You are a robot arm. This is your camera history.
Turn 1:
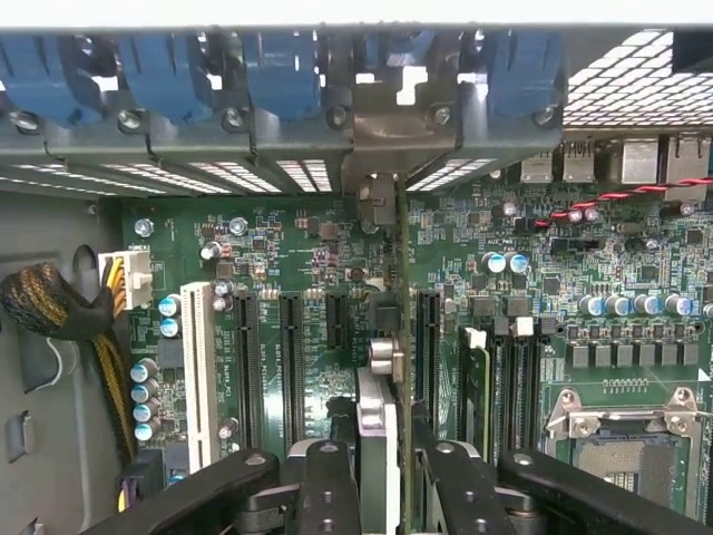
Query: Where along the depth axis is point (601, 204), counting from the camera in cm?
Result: 19.7
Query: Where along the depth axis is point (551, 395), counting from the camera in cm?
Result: 20.6
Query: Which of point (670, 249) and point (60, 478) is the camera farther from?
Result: point (670, 249)
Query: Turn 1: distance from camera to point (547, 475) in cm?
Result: 9.4
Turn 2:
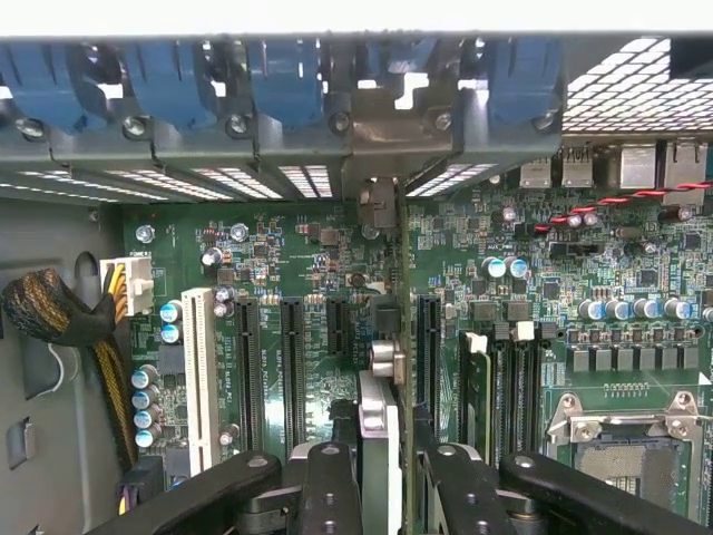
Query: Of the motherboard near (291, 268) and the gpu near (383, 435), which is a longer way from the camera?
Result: motherboard
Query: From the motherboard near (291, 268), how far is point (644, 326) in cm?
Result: 16.7
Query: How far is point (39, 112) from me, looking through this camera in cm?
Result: 7.6
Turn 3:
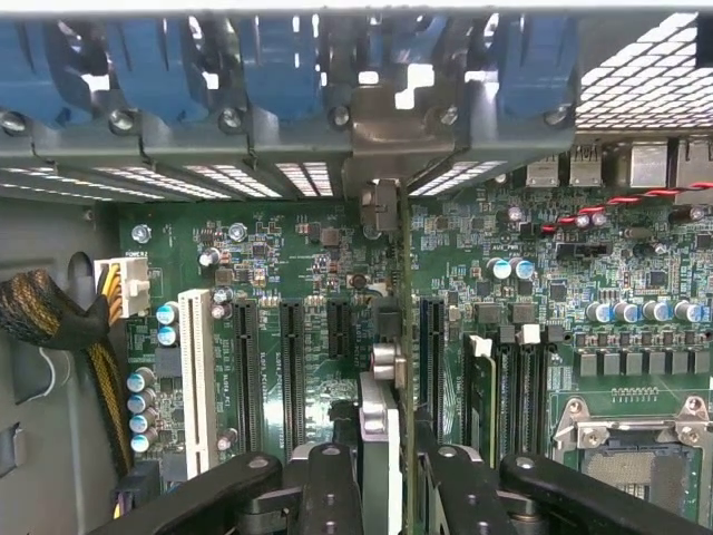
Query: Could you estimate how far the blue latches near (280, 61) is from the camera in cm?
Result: 6.8
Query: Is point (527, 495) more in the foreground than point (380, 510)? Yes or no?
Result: yes
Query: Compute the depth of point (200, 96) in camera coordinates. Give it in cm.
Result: 7.4
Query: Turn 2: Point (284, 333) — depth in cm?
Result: 19.8
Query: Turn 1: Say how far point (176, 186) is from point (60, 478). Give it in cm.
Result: 11.7
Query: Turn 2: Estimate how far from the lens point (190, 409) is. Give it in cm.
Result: 18.8
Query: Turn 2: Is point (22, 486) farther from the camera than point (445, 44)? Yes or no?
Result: yes
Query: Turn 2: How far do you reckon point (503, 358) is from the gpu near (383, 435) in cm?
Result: 9.7
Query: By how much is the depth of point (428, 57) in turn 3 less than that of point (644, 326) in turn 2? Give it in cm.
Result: 12.6
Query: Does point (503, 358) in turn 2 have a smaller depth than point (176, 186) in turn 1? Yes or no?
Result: no
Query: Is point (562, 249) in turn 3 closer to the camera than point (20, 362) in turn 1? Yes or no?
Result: no
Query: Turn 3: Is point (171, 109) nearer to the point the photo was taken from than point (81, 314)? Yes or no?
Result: yes
